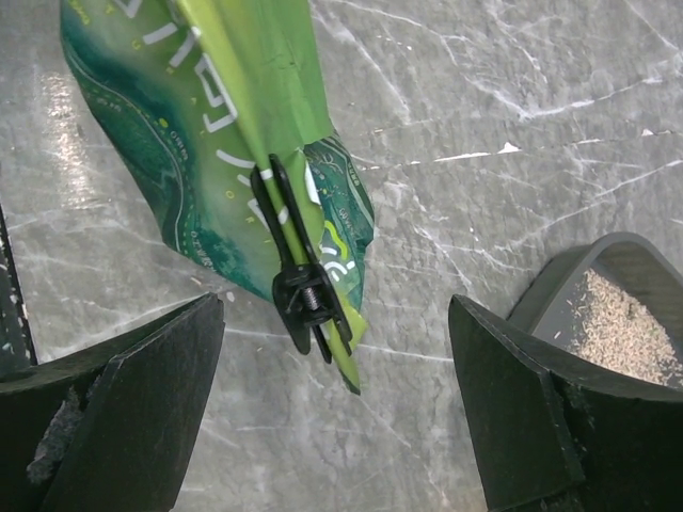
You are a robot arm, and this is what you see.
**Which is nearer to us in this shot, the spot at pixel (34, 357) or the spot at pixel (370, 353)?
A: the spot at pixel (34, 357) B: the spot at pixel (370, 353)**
A: the spot at pixel (34, 357)

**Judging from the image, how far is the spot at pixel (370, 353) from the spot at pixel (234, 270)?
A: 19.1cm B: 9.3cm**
A: 19.1cm

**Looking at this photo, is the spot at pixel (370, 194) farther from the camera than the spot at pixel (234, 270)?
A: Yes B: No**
A: Yes

